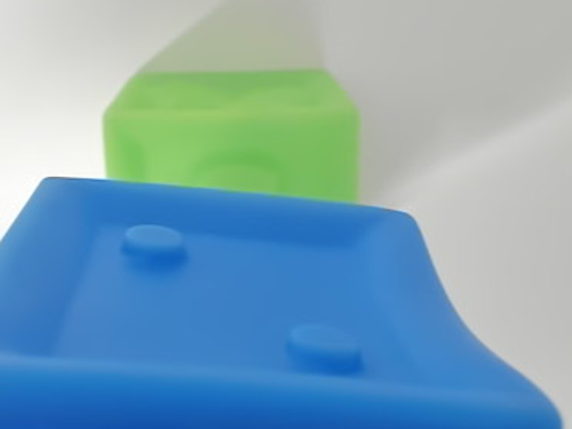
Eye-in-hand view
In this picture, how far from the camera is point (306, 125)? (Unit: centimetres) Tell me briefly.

Estimated at 16.3cm.

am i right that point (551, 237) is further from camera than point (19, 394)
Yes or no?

yes

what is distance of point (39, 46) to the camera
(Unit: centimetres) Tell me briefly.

It's about 20.3cm away.

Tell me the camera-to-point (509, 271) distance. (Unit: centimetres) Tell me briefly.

Point (509, 271) sits about 23.3cm away.

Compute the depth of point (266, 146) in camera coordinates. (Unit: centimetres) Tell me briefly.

16.5cm, roughly.

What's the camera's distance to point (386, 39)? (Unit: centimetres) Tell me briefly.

Looks like 20.9cm.

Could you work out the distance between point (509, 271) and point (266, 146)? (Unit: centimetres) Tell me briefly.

Around 10.2cm.

